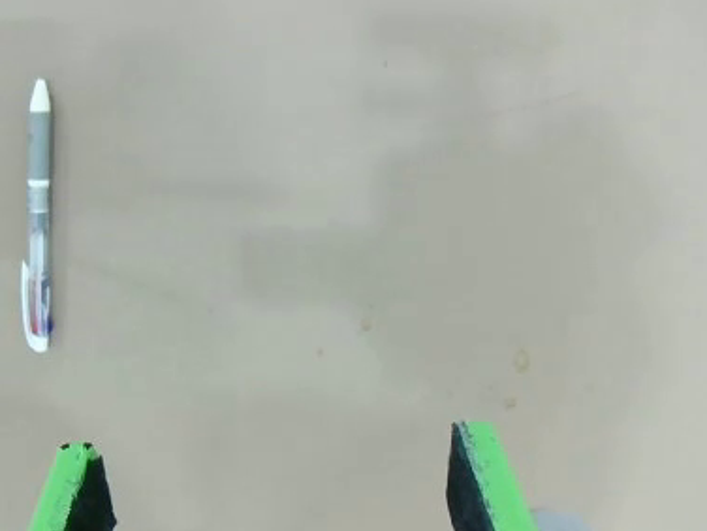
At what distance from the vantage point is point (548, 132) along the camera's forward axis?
305 millimetres

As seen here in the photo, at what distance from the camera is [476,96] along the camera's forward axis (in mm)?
304

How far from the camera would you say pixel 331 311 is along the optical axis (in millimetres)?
329

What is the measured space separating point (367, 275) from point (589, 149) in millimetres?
121

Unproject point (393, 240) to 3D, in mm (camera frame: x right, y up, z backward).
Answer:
(19, 12, -320)

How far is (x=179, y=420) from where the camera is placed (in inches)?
13.67

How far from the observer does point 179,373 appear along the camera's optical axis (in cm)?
34.1

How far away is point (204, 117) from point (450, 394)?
7.10 inches

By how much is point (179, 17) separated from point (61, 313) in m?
0.17

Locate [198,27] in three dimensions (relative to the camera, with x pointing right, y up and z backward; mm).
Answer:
(-71, 114, -305)

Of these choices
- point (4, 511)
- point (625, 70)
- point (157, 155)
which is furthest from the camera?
point (4, 511)

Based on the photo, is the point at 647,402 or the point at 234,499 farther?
the point at 234,499

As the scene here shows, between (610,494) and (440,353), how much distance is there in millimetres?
127

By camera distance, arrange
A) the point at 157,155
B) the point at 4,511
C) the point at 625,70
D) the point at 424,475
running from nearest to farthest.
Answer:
the point at 625,70
the point at 157,155
the point at 424,475
the point at 4,511

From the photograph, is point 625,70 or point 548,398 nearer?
point 625,70

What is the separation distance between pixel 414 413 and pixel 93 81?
23.1 cm

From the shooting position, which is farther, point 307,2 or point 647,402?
point 647,402

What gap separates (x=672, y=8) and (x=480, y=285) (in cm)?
16.5

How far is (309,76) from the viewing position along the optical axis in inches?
12.08

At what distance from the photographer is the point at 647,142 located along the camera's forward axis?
302mm

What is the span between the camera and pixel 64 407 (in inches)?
13.82

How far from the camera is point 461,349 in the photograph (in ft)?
1.08

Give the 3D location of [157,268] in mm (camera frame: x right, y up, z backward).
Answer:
(-98, -1, -330)
